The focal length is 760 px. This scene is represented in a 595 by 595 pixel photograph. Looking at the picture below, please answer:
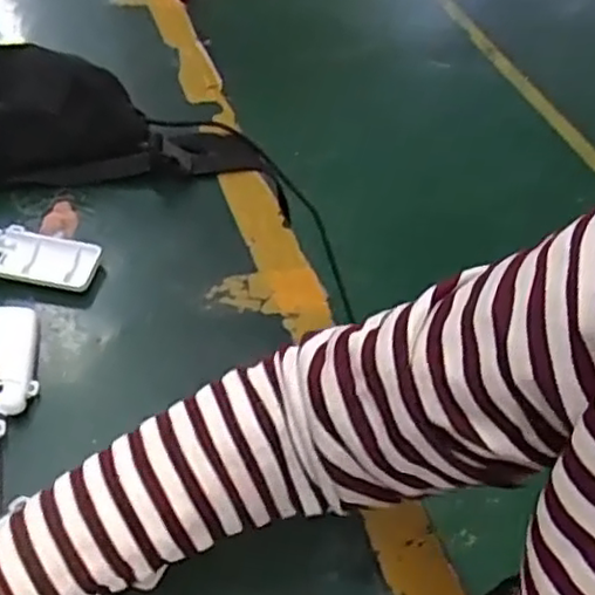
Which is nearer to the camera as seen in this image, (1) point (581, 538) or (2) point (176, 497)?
(1) point (581, 538)

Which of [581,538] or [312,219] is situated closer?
[581,538]

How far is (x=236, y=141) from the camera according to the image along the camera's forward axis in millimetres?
726

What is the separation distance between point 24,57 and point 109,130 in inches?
3.87

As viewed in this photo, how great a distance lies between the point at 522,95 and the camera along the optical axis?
99.89 inches

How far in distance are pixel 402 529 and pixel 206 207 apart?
1.097 ft

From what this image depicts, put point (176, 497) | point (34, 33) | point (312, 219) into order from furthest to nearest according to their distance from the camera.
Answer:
point (34, 33) → point (312, 219) → point (176, 497)

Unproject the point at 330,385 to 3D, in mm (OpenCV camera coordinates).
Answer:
(15, 39, 339)

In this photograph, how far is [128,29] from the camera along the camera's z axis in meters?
0.927

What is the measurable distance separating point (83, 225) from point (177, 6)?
0.402m

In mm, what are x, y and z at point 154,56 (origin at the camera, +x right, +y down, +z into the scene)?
(-169, -284, 900)

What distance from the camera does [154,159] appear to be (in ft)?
2.233

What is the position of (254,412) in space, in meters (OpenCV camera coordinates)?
(-0.021, 0.056, 0.369)

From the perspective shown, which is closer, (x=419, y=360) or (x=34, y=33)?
(x=419, y=360)

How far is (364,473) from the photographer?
361mm

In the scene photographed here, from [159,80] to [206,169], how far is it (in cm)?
26.6

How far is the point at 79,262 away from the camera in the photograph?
1.972ft

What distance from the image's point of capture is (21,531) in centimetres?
34.7

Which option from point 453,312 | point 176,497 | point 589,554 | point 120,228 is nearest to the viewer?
point 589,554

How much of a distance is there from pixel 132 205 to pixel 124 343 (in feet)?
0.510

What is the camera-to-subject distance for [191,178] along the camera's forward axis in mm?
692

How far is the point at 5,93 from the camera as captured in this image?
66.4 centimetres

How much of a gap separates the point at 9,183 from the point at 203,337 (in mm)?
249
